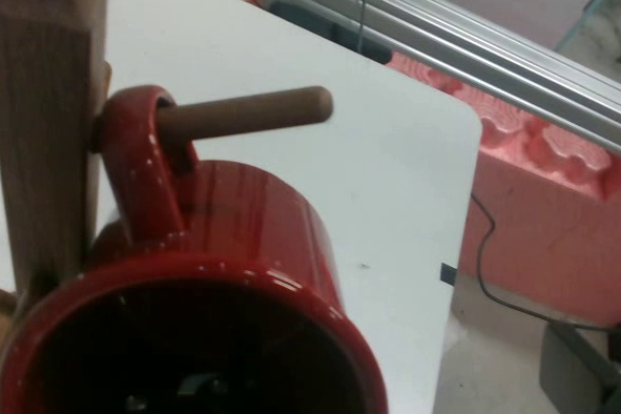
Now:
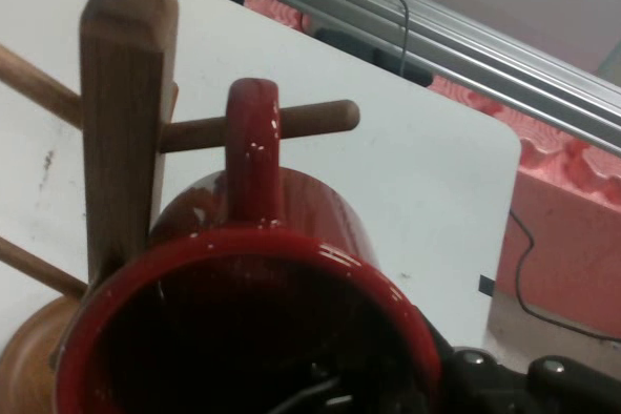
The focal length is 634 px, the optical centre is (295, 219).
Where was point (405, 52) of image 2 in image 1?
[362, 26]
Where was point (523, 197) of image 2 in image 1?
[484, 177]
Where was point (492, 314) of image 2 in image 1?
[454, 300]
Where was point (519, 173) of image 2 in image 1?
[480, 154]
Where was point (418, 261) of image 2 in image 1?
[378, 249]
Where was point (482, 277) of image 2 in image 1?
[444, 265]
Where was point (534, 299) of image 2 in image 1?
[494, 280]
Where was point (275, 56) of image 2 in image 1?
[225, 30]
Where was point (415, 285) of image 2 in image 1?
[375, 274]
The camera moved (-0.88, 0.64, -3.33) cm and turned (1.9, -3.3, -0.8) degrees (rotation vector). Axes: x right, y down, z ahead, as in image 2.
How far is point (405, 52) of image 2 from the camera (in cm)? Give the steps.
Same point in image 1: (362, 26)
Lens distortion: small
Corrected for the turn = (362, 26) rotated by (-1.9, 3.3, 0.8) degrees = (401, 49)
Parallax in x = 401 − 405 = -4 px, too small to triangulate
Depth by eye ≈ 78.8 cm
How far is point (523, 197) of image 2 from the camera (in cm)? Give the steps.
Same point in image 1: (484, 177)
Lens distortion: small
Corrected for the turn = (484, 177) rotated by (-1.9, 3.3, 0.8) degrees = (525, 200)
Parallax in y = 200 − 197 = 3 px, too small to triangulate
Depth by eye ≈ 102.4 cm
